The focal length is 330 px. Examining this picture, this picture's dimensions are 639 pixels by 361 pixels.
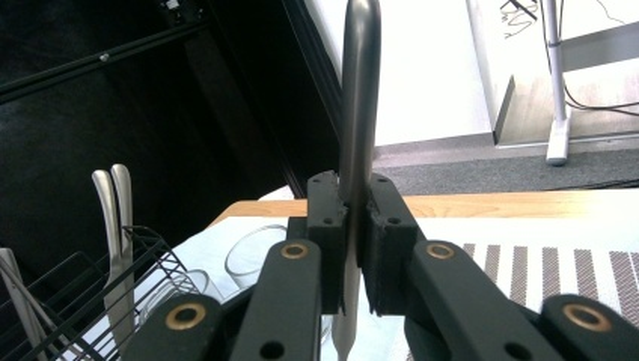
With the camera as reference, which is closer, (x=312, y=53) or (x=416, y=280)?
(x=416, y=280)

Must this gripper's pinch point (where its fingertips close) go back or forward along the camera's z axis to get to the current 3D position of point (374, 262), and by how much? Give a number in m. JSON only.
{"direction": "back", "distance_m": 0.031}

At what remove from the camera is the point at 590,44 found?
4.315 feet

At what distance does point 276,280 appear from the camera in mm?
62

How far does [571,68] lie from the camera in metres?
1.395

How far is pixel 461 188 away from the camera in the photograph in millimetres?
1448

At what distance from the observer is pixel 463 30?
56.13 inches

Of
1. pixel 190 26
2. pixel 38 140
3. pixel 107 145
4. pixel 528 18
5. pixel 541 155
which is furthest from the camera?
pixel 528 18

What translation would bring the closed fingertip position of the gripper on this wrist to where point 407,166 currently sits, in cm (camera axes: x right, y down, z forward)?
(48.3, -8.1, 169.4)

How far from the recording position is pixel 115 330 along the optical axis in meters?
0.338

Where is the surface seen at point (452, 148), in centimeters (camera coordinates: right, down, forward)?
(71.9, -16.9, 174.9)

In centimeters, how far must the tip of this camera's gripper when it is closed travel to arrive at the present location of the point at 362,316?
23.8

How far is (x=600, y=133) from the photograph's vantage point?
136.5cm

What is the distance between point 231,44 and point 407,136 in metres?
1.060

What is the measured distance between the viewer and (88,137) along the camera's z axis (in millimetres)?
1082

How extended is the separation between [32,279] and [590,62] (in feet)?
7.136

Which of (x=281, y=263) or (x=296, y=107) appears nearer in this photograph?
(x=281, y=263)

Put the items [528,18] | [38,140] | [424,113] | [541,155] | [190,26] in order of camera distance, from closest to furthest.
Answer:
[38,140]
[190,26]
[541,155]
[424,113]
[528,18]

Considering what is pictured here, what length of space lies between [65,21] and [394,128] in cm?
152.9

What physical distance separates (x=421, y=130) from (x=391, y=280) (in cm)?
184.4

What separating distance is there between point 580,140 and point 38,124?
2.001m

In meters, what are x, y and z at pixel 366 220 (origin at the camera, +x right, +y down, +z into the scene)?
(0.013, 0.011, 0.088)

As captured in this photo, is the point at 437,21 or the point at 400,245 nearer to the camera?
the point at 400,245

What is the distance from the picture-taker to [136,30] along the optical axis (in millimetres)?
1221

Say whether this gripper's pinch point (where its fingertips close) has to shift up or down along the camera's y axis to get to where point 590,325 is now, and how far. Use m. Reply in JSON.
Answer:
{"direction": "down", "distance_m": 0.017}

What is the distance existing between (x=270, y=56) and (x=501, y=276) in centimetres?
129.9

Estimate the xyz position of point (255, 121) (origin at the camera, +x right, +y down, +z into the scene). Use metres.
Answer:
(-0.305, -0.285, 1.593)
